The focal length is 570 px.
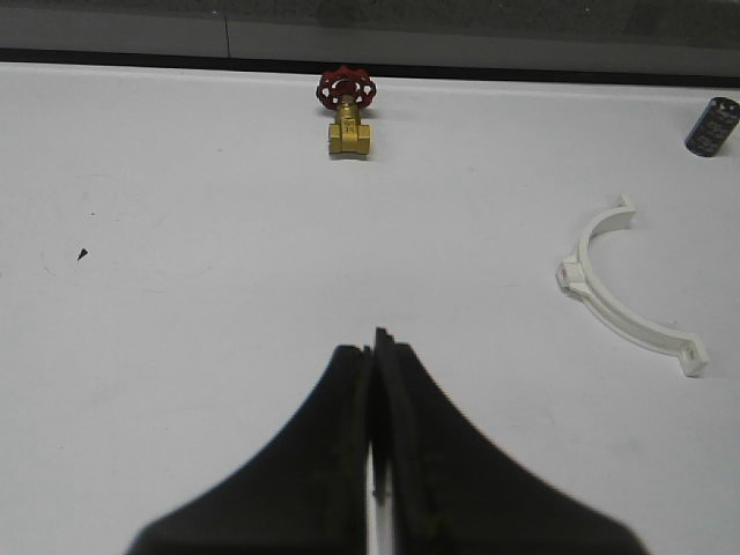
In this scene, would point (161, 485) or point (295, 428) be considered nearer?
point (295, 428)

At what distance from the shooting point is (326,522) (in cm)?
6.0

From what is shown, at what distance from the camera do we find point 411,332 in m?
0.374

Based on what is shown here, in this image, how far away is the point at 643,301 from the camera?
0.409m

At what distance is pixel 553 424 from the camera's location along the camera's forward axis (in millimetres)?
341

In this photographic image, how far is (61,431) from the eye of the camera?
312mm

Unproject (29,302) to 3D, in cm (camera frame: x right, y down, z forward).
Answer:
(-21.6, 3.2, 36.1)

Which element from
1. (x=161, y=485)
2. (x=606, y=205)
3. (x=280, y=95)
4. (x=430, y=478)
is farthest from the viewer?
(x=280, y=95)

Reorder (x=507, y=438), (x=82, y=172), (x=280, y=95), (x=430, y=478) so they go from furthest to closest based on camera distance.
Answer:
(x=280, y=95), (x=82, y=172), (x=507, y=438), (x=430, y=478)

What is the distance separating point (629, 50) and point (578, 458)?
42.3cm

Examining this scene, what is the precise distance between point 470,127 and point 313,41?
0.169 meters

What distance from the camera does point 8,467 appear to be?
0.974ft

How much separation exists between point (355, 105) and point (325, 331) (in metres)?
0.217

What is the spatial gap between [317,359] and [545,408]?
143 mm

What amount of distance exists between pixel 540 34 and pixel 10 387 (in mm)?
515

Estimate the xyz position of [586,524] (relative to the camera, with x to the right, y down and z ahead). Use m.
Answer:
(0.023, 0.029, 0.061)

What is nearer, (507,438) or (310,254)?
(507,438)

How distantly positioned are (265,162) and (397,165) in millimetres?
110

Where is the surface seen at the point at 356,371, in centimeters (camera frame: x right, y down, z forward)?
(-0.3, 2.3, 10.9)

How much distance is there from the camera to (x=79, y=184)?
432mm

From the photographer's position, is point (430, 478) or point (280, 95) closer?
point (430, 478)

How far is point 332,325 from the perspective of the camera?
372 mm

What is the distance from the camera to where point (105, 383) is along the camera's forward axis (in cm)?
33.2
